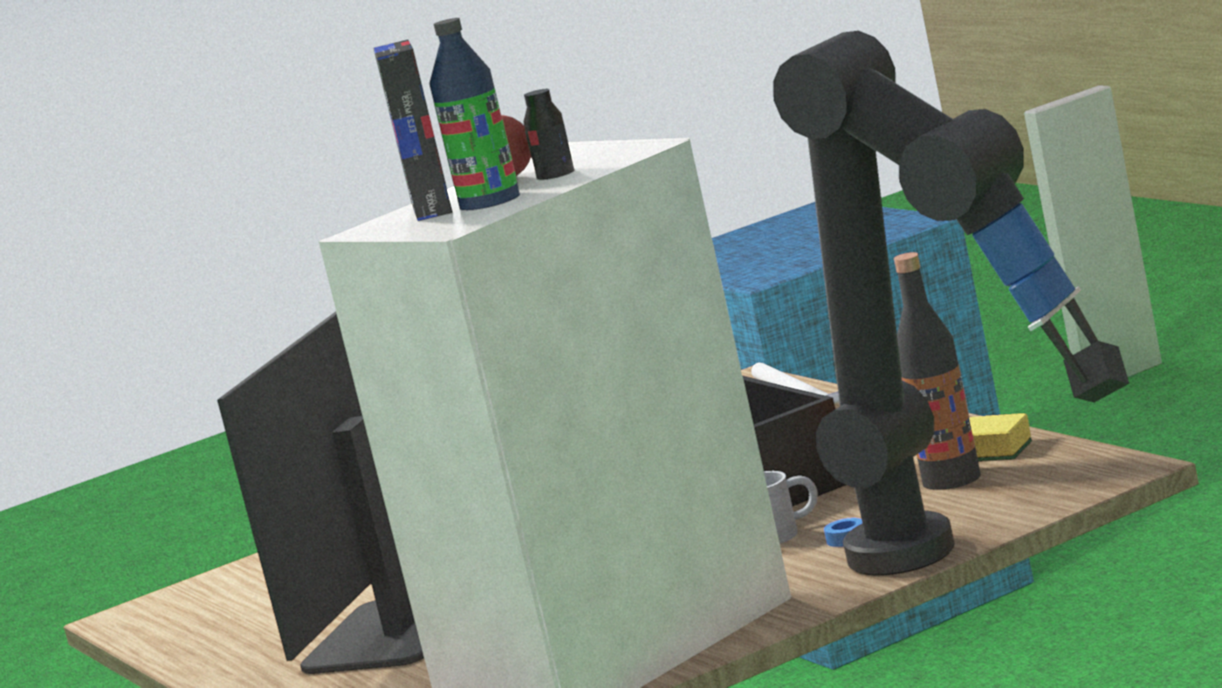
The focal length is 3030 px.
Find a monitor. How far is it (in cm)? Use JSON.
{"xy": [319, 507], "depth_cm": 364.6}
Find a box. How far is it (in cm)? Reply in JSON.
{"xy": [413, 129], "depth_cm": 332.8}
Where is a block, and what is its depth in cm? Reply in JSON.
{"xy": [1098, 372], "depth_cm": 337.4}
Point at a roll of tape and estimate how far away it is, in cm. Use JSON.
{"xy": [840, 531], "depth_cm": 373.3}
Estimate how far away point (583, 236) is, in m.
3.346
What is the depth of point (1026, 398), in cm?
718.6
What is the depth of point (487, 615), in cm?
337.8
